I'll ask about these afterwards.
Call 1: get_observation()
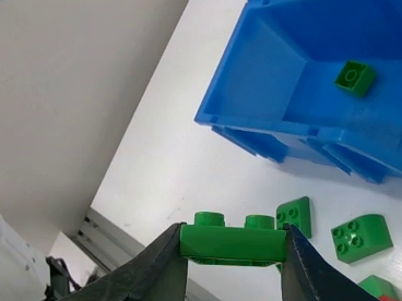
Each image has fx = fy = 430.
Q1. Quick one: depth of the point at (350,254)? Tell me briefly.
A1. 370 mm.

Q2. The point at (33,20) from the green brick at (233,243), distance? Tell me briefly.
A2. Estimated: 787 mm.

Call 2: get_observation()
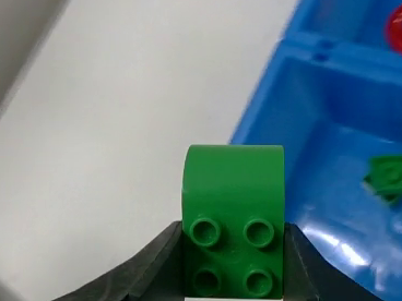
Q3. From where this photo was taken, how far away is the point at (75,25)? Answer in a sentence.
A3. The point at (75,25) sits about 601 mm away.

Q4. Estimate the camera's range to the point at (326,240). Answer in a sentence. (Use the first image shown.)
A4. The depth is 414 mm.

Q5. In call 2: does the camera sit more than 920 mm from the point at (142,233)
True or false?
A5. false

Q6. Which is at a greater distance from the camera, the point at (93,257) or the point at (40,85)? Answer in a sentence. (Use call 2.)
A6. The point at (40,85) is the more distant one.

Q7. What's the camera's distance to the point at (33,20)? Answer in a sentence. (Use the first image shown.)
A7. It's about 808 mm away.

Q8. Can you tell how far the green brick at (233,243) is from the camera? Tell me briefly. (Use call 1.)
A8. Around 129 mm.

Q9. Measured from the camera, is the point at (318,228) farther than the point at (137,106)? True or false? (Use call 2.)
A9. false

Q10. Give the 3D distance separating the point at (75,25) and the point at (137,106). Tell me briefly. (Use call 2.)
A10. Around 175 mm.

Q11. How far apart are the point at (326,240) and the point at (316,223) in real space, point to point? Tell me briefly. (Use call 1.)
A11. Roughly 24 mm in a straight line.

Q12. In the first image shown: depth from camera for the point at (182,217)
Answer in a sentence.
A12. It's 610 mm away.

